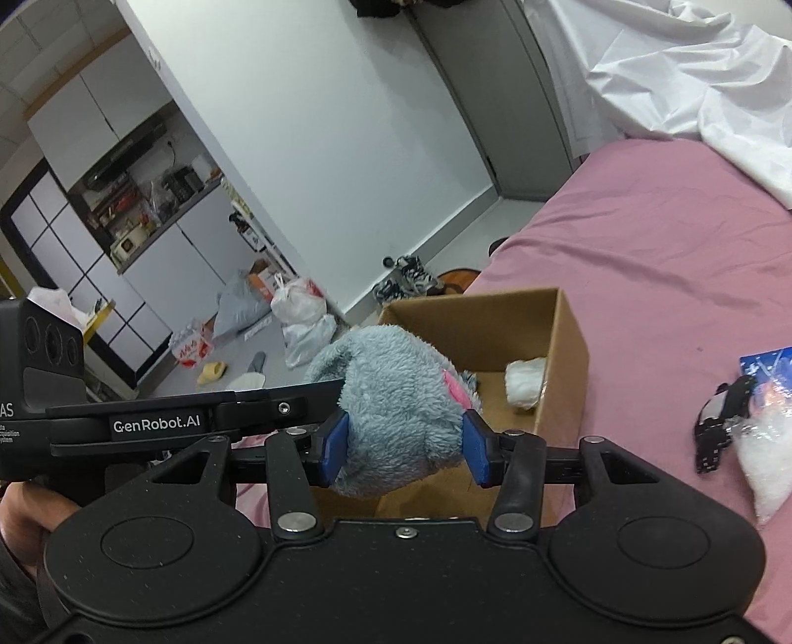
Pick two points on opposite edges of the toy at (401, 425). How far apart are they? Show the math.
Actual span ≈ 6.5 cm
Endpoints: (376, 325), (415, 481)
Span in pixels = √((415 - 376)² + (481 - 325)²) = 161 px
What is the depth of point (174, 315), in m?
2.123
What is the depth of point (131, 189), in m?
2.021
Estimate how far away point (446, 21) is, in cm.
107.0
